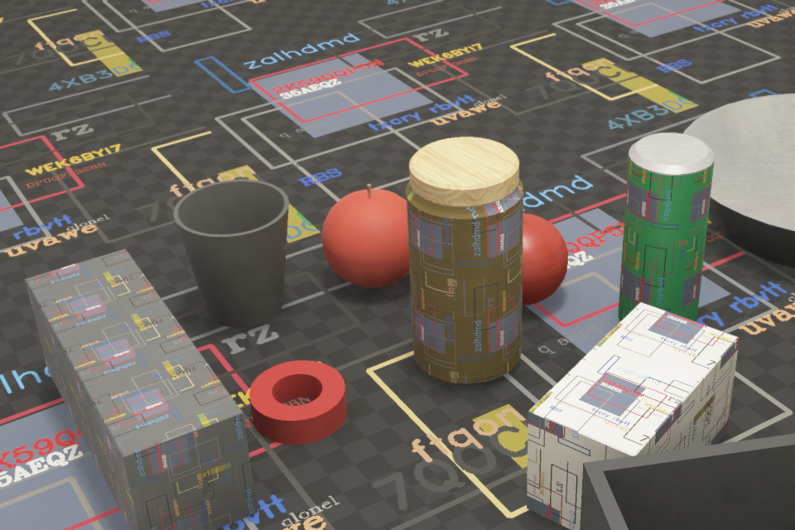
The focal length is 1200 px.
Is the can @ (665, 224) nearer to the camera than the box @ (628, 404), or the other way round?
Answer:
the box
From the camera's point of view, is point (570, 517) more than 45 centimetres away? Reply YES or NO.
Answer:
YES
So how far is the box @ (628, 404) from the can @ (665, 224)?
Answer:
about 15.8 centimetres
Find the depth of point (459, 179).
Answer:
about 70.5 centimetres
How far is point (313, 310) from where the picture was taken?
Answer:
about 85.9 centimetres
